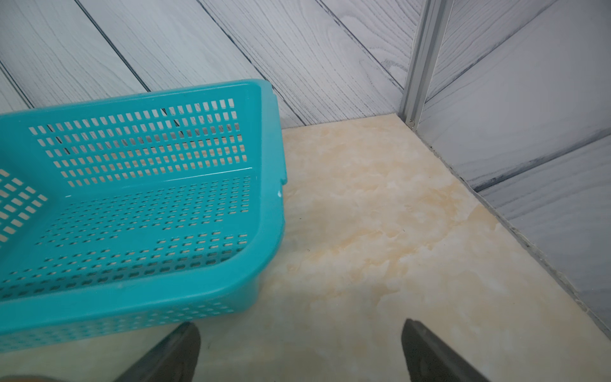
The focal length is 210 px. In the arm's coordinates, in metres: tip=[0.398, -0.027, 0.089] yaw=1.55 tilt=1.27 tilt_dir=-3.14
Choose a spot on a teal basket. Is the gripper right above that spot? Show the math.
Teal basket: at (143, 214)
Spot straight below the gripper: (311, 368)
Gap right in the picture ≈ -0.204 m
Gap up in the picture ≈ 0.148 m
Picture right, in the arm's axes = (cos(yaw), sin(yaw)) = (cos(1.55), sin(1.55)) = (0.021, 1.000)
Picture up, in the arm's axes = (-sin(yaw), cos(yaw)) = (-1.000, 0.021)
Move = gap right * picture right + gap up * picture up = -0.204 * (0.021, 1.000) + 0.148 * (-1.000, 0.021) = (-0.152, -0.201) m
Target = tip + move = (0.398, -0.027) + (-0.152, -0.201) = (0.246, -0.228) m
Length of the move = sqrt((-0.152)^2 + (-0.201)^2) = 0.252 m
Lined up (within 0.02 m)? 0.252 >= 0.02, so no
